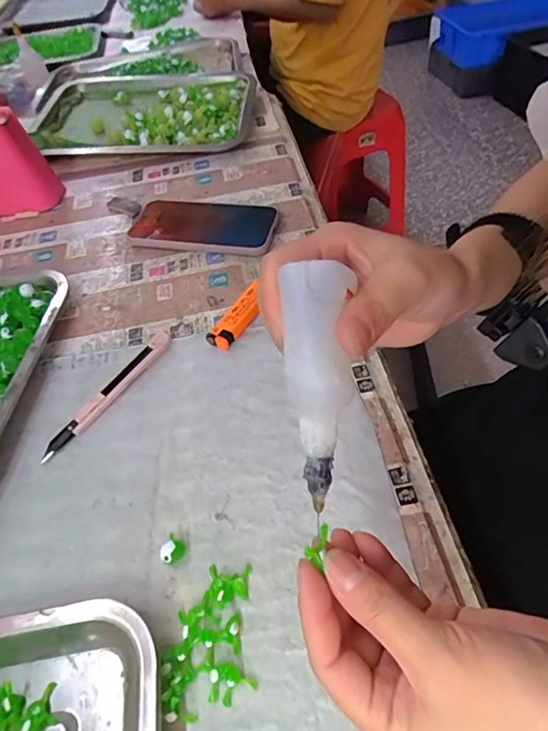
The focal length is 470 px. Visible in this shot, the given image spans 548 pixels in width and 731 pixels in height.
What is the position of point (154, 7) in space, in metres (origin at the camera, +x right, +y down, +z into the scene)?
(-0.295, -0.882, 1.165)

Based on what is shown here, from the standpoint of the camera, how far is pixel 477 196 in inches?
76.41

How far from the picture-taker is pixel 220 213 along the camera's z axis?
1.780 feet

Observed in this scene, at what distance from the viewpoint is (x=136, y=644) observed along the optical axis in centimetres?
26.3

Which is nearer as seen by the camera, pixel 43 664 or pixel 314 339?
pixel 314 339

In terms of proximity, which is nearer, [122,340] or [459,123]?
[122,340]

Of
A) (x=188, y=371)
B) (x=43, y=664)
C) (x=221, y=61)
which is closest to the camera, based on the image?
(x=43, y=664)

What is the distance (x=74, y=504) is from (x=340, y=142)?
117.9cm

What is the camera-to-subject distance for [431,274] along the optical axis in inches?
8.16

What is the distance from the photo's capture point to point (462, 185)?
201.1 centimetres

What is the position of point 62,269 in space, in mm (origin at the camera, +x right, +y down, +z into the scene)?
(-233, -106, 520)

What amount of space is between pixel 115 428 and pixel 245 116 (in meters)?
0.50

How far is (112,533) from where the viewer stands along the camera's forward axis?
0.33m

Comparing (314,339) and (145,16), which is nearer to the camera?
(314,339)

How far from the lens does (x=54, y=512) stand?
1.122 feet

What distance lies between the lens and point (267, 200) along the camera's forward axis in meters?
0.56

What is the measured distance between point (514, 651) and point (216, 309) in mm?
361

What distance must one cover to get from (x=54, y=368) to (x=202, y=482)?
194 millimetres

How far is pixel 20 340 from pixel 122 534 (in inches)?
8.39

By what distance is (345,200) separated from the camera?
1.77 metres

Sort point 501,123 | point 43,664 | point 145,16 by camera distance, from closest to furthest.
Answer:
point 43,664 < point 145,16 < point 501,123

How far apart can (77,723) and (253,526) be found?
14.2 centimetres

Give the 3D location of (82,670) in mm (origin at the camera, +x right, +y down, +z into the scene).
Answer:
(-112, 178, 274)
